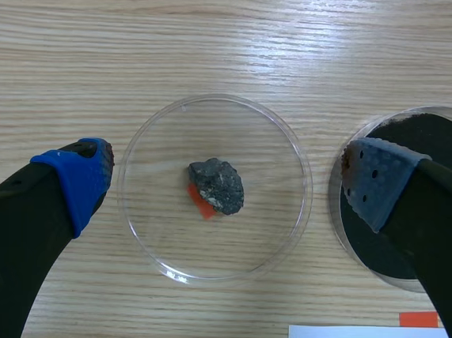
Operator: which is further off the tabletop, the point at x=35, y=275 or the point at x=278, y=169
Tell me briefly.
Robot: The point at x=35, y=275 is higher.
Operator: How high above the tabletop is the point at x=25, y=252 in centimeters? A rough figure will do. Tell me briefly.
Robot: Its height is 8 centimeters.
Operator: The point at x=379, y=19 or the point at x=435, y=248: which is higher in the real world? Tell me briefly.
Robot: It's the point at x=435, y=248.
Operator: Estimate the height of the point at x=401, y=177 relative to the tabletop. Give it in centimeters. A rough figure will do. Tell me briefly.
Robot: It's 8 centimeters up.
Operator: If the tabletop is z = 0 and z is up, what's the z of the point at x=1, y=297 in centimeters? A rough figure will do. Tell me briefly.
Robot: It's 9 centimeters up.
